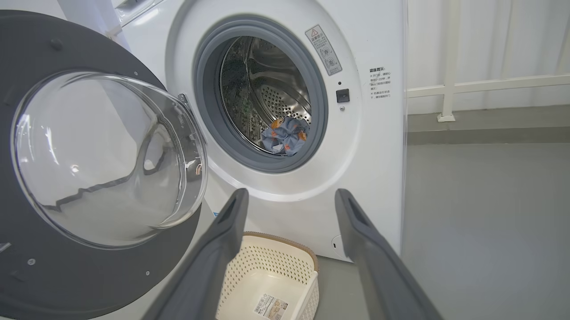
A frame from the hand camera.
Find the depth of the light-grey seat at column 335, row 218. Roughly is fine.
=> not in frame
Find the basket. Give the pixel, then the depth in cm.
=> column 267, row 266, 58cm
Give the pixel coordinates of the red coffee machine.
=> not in the image
Locate a white railing post with one point.
=> column 447, row 79
Give the pixel coordinates of the machine.
=> column 379, row 156
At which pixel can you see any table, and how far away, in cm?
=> no table visible
Which is farther out, the surface at column 382, row 47 or the surface at column 480, row 178?
=> the surface at column 480, row 178
